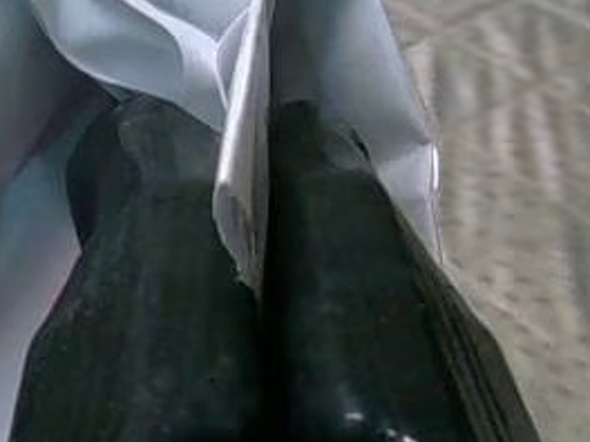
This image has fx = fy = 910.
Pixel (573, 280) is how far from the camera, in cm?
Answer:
Around 59.3 centimetres.
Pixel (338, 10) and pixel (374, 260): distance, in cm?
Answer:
Approximately 4.9 centimetres.
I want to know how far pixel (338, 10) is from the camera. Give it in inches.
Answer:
Roughly 4.3 inches.
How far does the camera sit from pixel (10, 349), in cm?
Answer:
Maybe 10.5 centimetres.
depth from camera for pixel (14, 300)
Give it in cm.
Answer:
It's 10.7 centimetres away.
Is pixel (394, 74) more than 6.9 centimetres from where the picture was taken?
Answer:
Yes
